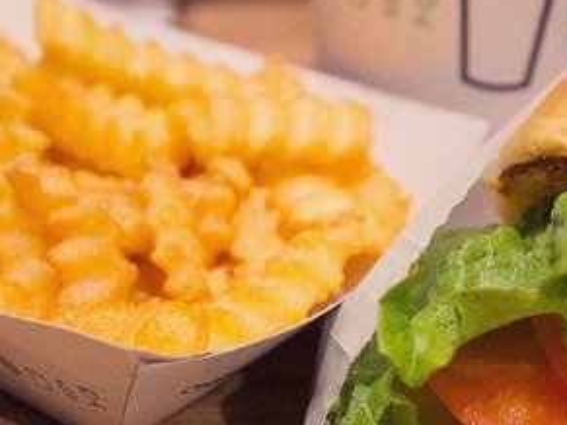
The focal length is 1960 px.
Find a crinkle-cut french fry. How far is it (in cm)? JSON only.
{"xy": [203, 90], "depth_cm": 48.2}
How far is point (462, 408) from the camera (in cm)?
40.1
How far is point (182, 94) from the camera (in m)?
0.483
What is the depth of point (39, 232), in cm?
44.7
